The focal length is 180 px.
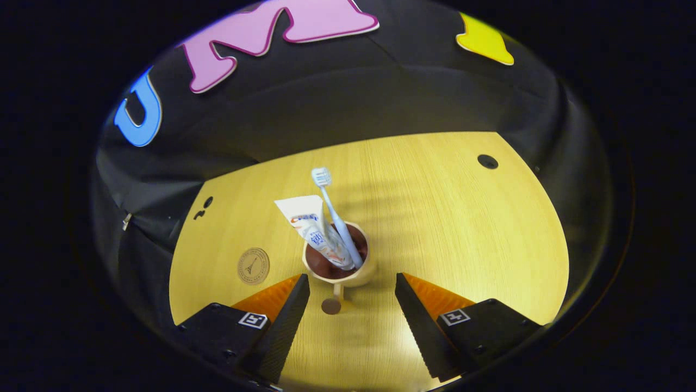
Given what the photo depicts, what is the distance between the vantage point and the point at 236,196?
1.426 feet

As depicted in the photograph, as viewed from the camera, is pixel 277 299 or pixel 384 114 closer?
pixel 277 299

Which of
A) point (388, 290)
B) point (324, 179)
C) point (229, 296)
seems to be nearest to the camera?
point (324, 179)

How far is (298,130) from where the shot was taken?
1.211 feet

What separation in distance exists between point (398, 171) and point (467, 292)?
0.965 ft

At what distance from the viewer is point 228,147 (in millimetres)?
373

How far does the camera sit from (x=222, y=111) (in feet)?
0.845

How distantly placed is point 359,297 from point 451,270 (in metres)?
0.144

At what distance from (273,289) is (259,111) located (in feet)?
1.210

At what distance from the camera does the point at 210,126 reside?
0.925ft

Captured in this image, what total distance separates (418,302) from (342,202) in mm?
272

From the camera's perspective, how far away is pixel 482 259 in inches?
7.89

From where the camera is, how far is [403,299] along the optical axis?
0.361 feet

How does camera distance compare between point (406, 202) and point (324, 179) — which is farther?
point (406, 202)

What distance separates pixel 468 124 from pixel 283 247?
21.99 inches

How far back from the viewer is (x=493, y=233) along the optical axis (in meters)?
0.218

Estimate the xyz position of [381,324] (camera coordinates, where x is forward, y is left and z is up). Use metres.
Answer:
(0.185, -0.046, -0.198)

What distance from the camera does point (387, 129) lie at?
38.8 centimetres

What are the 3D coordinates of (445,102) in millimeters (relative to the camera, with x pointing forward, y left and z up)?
(286, -215, 250)

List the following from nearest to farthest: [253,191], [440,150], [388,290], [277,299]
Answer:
[277,299] < [388,290] < [440,150] < [253,191]

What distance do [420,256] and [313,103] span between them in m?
0.372

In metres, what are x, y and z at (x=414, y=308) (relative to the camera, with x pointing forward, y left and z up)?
(0.088, -0.043, -0.081)

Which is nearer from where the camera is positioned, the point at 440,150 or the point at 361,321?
the point at 361,321
